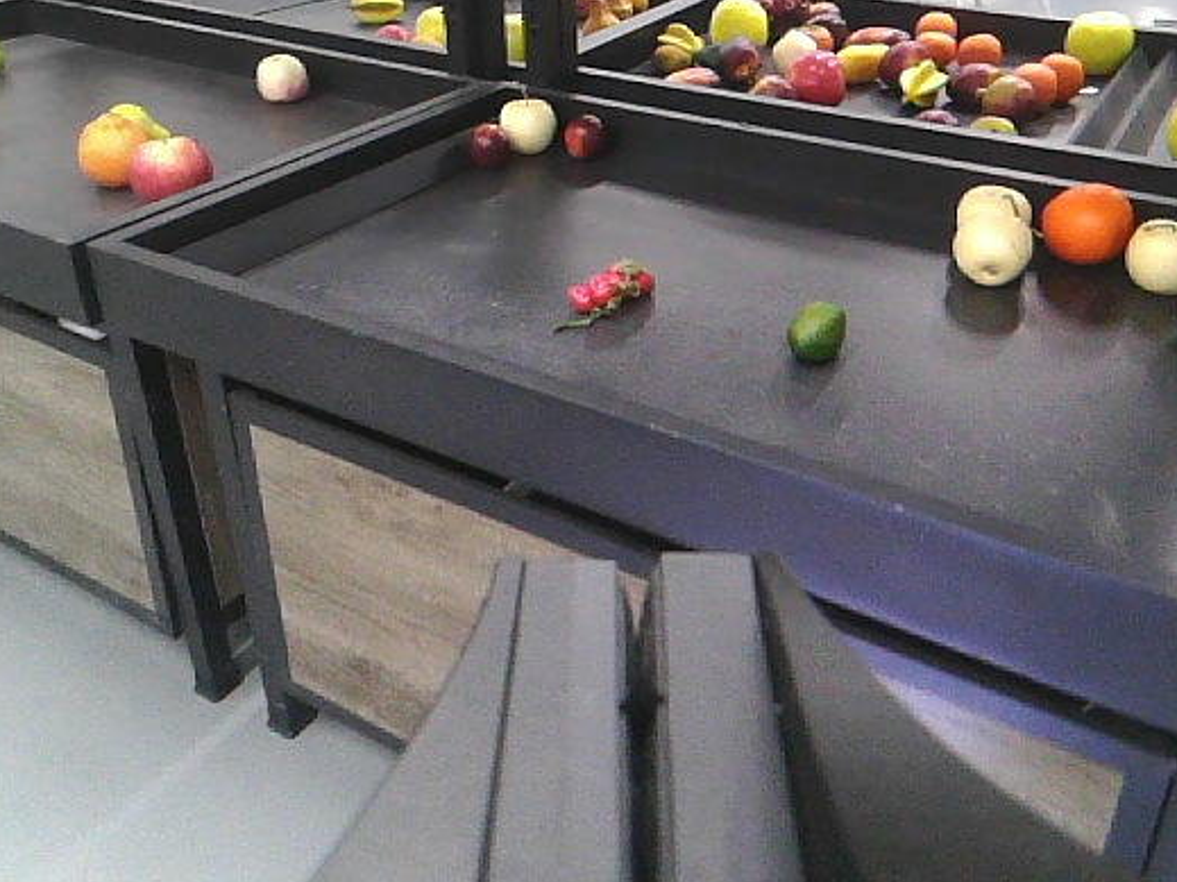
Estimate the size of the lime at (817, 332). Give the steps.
True span ≈ 6.0 cm
Edges: (817, 302), (817, 366)
Span in the image = 366 - 302 = 64 px
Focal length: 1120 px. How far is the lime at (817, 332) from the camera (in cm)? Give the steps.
Depth = focal length * true span / span in the image = 1120 * 6.0 / 64 = 105.0 cm
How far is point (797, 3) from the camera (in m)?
2.061
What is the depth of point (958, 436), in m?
0.957
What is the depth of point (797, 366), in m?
1.060
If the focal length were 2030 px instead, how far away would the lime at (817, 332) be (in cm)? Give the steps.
Depth = focal length * true span / span in the image = 2030 * 6.0 / 64 = 190.3 cm
